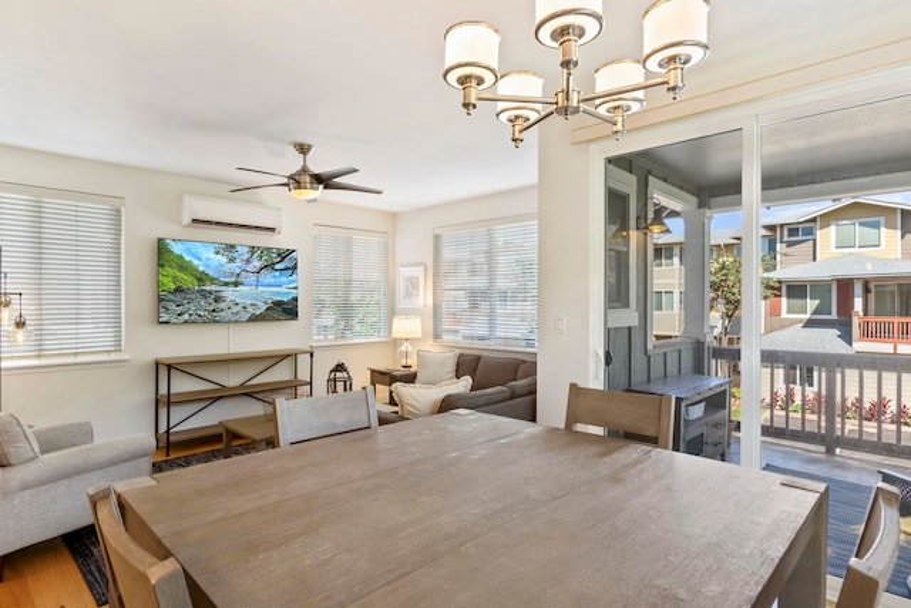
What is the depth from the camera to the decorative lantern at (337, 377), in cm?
554.5
